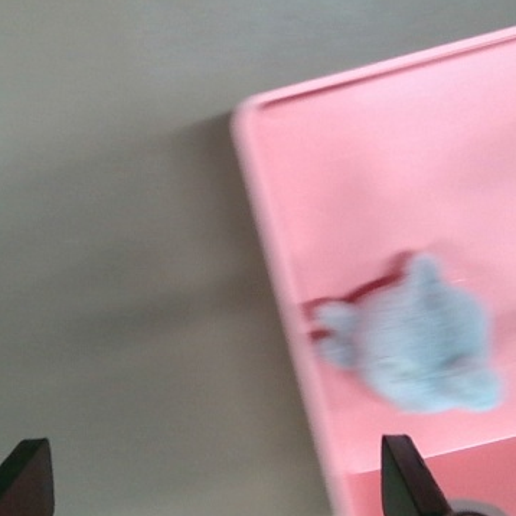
If you counted objects on each side of the photo's vertical midline, which side's count, left or right, would include the pale plush toy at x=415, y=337? Right.
If I crop the image to keep only what lies right of the gripper, will the pale plush toy still be in the crop? Yes.
